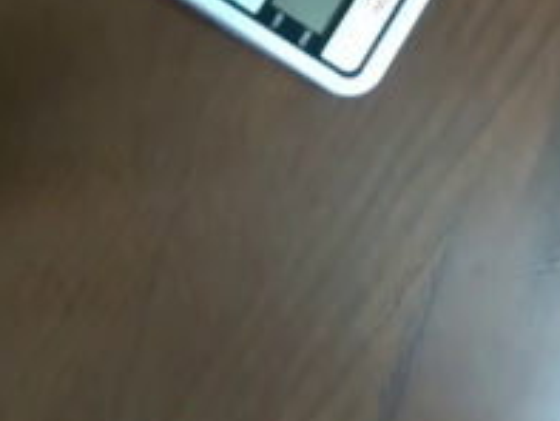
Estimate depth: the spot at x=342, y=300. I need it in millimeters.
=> About 315 mm.
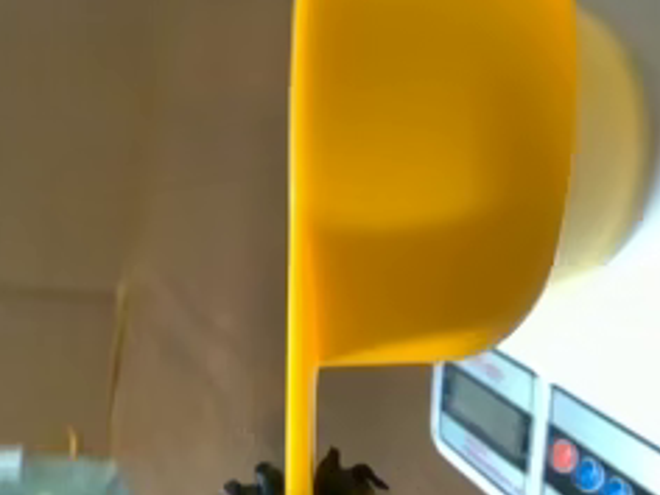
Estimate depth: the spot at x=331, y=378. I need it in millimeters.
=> About 550 mm.
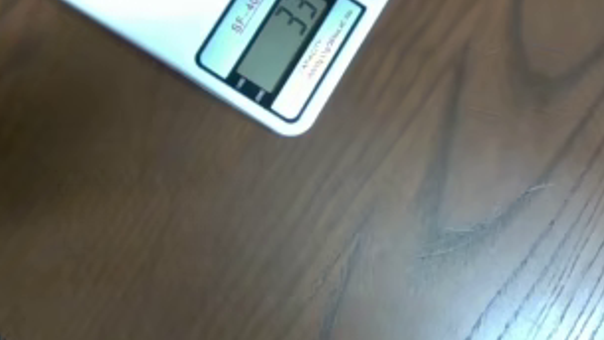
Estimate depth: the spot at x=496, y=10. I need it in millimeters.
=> About 328 mm.
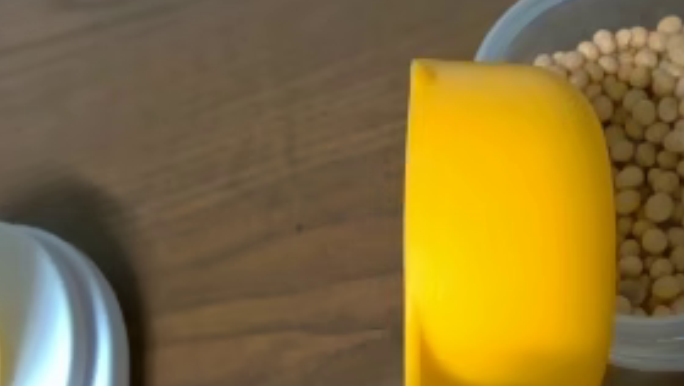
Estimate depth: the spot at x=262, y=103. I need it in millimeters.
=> About 354 mm.
